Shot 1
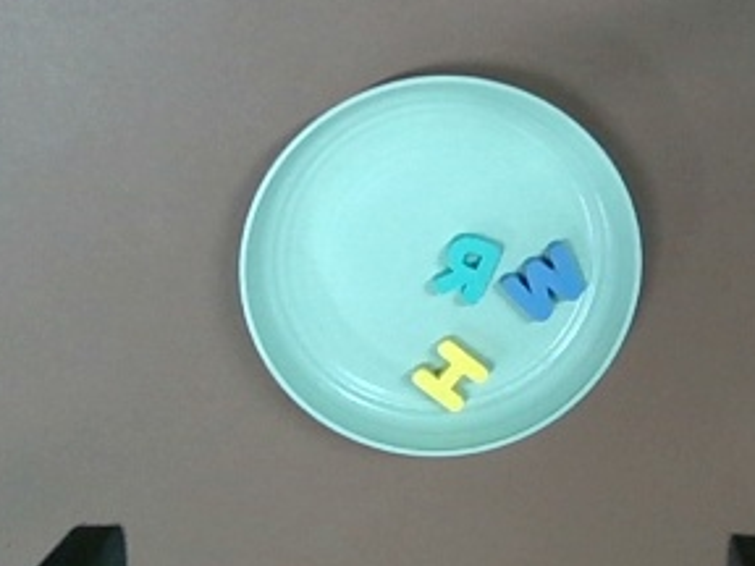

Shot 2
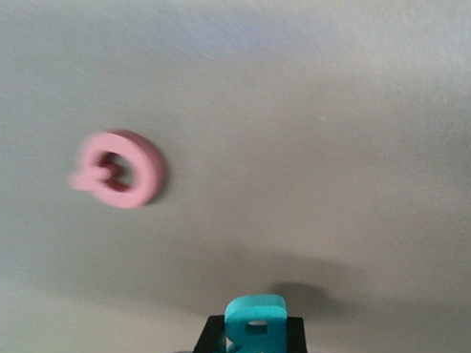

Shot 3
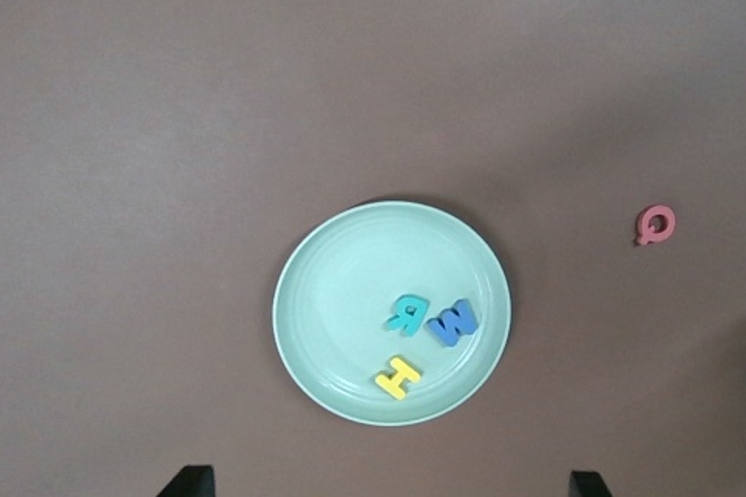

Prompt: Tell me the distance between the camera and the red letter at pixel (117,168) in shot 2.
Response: 15.6 centimetres

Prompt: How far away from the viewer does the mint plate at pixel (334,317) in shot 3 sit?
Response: 51.9 centimetres

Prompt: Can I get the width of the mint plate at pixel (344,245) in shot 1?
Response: 19.9 centimetres

